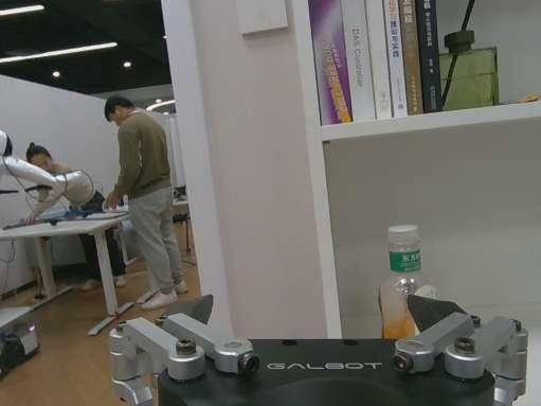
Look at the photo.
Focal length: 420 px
3D distance between the surface at (319, 110) and the surface at (109, 302) (centimeters) = 291.7
Euclidean the surface at (321, 306)–the surface at (93, 77) (centimeters) = 625.2
Distance (the surface at (221, 289), the surface at (320, 162)) (centimeters) = 39.7
the surface at (460, 295) behind the surface at (319, 110) (depth) (centimeters) = 18.4
the surface at (109, 302) depth (from camera) (centimeters) = 306.6
the surface at (321, 306) camera range (centimeters) = 78.8
distance camera to the surface at (320, 162) (centimeters) = 51.1
